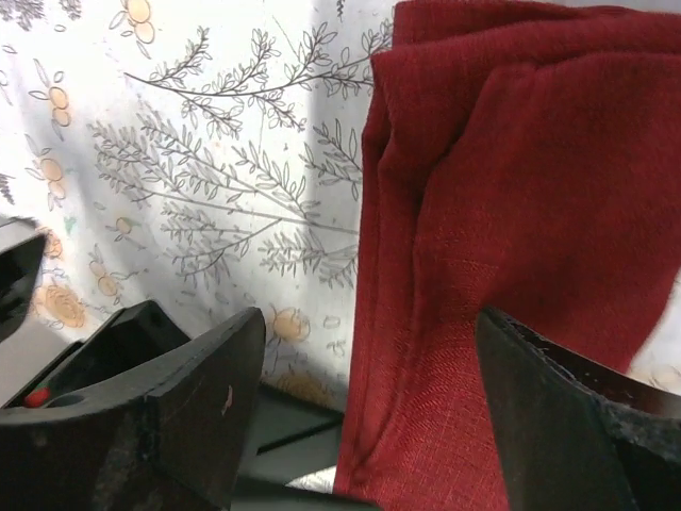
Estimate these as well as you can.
The depth at the point at (12, 191) is 24.1 centimeters.
In camera coordinates, the point at (92, 153) has a depth of 20.8 centimeters.
From the look of it, the point at (602, 191) is 12.7 centimeters from the camera.
The point at (140, 184) sits 20.5 centimeters from the camera.
In this image, the depth of the point at (593, 358) is roughly 14.7 centimeters.
Between the point at (540, 126) and the point at (549, 390), the more distant from the lens is the point at (540, 126).
